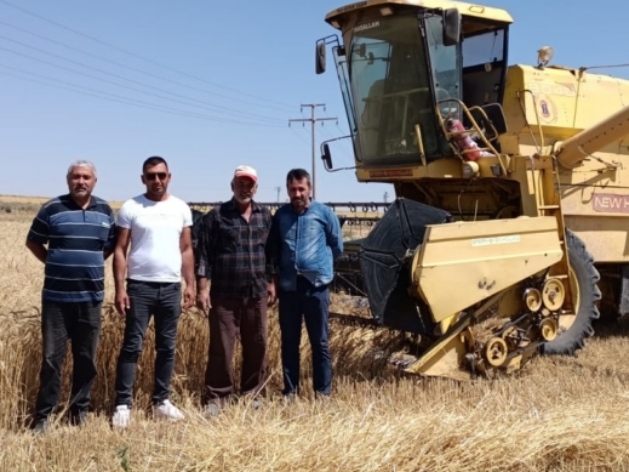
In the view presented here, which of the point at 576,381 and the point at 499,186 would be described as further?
the point at 499,186

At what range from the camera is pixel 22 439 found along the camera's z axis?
13.1 ft

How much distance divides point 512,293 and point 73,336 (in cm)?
312

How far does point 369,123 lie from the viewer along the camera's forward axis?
23.9 feet

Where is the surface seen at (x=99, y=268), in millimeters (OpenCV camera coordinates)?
(-1166, 175, 4357)

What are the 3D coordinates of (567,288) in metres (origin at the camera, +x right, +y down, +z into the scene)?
(1.98, 0.40, 6.16)

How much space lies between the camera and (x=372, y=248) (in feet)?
18.2

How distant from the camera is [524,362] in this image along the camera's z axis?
19.4 feet

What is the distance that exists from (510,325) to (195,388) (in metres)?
2.26

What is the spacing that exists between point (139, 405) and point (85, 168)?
160 cm

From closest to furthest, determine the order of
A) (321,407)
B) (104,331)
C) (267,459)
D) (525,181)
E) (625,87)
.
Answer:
(267,459), (321,407), (104,331), (525,181), (625,87)

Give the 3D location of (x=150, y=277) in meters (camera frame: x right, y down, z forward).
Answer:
(-0.92, 0.23, 4.51)

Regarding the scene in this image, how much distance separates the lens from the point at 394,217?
568 cm

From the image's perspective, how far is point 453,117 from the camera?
6.63 meters

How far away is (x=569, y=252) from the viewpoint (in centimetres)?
617

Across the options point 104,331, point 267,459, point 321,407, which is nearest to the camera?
point 267,459

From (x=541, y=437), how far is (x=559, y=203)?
321cm

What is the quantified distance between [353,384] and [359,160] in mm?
2773

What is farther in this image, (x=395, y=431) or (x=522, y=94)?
(x=522, y=94)

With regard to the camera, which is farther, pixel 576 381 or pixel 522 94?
pixel 522 94

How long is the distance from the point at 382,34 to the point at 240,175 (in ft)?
8.92

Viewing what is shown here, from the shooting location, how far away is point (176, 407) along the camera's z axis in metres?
4.81

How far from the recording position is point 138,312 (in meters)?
4.53
